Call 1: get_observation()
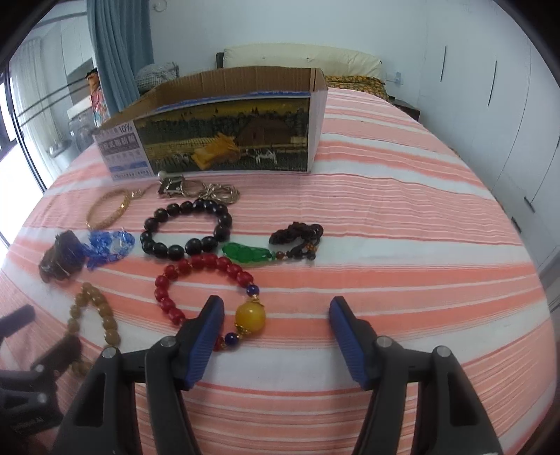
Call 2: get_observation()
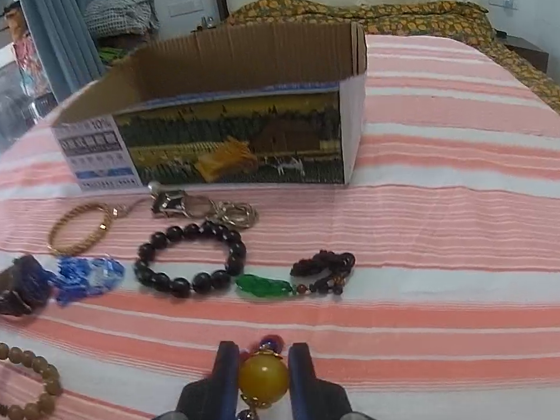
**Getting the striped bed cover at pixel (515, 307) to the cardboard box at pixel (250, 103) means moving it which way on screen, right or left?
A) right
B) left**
B

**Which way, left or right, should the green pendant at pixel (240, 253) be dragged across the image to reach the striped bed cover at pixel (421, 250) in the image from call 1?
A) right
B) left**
A

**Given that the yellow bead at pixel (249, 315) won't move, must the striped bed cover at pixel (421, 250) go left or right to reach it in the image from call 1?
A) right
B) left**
B

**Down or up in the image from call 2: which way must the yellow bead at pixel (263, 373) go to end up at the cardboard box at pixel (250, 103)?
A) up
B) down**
A

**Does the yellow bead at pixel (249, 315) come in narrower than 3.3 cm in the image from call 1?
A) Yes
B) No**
A

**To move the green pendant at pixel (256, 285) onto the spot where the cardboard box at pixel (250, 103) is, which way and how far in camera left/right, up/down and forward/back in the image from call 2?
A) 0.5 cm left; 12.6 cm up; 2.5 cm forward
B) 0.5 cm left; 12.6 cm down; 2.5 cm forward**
A

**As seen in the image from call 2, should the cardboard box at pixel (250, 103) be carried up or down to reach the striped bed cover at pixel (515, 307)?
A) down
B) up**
A

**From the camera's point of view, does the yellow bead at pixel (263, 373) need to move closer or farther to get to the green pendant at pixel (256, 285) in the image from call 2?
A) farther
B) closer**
A

